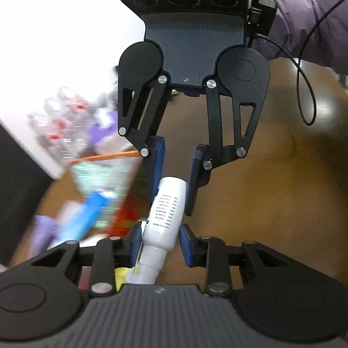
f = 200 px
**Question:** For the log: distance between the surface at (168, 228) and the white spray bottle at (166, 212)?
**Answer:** 1.3 cm.

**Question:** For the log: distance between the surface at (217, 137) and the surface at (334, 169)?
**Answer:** 23.2 cm.

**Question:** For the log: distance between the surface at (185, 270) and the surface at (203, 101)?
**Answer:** 42.4 cm.

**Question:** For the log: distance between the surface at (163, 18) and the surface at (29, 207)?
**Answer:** 44.7 cm.

